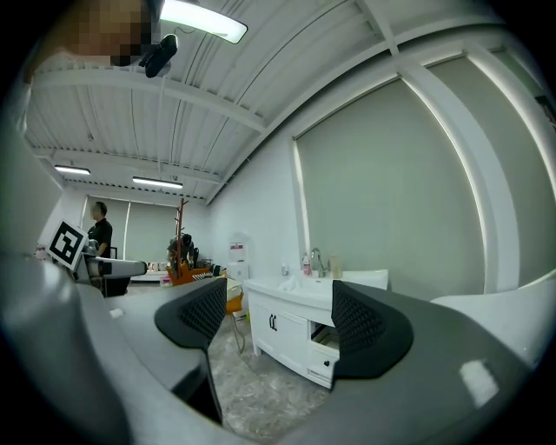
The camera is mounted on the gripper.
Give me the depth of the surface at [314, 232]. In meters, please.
1.38
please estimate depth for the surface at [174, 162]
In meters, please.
2.18
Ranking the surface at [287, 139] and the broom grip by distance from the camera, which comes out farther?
no broom grip in view
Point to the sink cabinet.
[291, 335]
